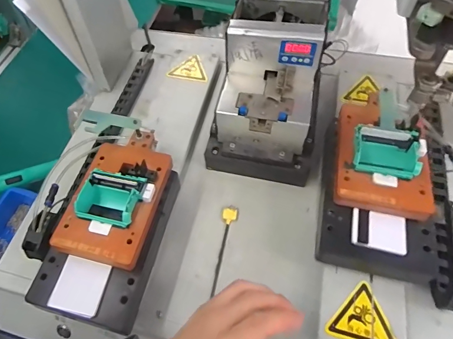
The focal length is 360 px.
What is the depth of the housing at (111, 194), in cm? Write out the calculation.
Opposite edges: (83, 185), (142, 199)
Actual span ~ 7.2 cm
Span in pixels = sqrt((142 - 83)**2 + (199 - 185)**2) = 61 px
Depth = focal length * actual span / span in pixels = 360 * 7.2 / 61 = 42.5 cm
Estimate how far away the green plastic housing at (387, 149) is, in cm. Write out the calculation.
Opposite edges: (353, 152), (420, 152)
Actual span ~ 8.0 cm
Span in pixels = 420 - 353 = 67 px
Depth = focal length * actual span / span in pixels = 360 * 8.0 / 67 = 43.0 cm
